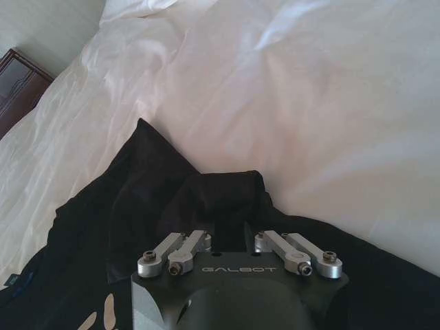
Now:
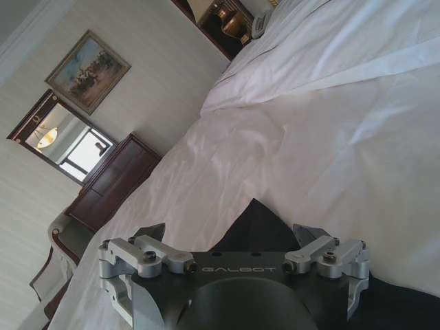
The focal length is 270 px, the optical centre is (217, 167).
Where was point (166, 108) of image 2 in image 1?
[59, 19]
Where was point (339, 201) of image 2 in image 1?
[238, 117]
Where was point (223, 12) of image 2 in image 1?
out of view
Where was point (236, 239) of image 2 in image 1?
[121, 170]
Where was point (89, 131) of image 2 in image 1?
out of view
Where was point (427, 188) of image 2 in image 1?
[335, 95]
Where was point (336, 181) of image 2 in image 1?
[236, 94]
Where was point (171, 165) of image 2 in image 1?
[61, 87]
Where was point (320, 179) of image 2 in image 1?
[219, 92]
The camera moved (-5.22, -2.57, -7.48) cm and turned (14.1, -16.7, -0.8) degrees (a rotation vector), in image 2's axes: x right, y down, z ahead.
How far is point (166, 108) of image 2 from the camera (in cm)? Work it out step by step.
Match in image 1: (59, 19)
Lens distortion: small
With the camera's turn undone = (59, 19) rotated by (-14.1, 16.7, 0.8) degrees = (162, 106)
Disparity in x = 162 − 166 = -4 px, too small to triangulate
Depth ≈ 340.9 cm
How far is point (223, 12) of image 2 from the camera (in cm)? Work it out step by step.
Match in image 1: out of view, so can't triangulate
Depth ≈ 219.7 cm
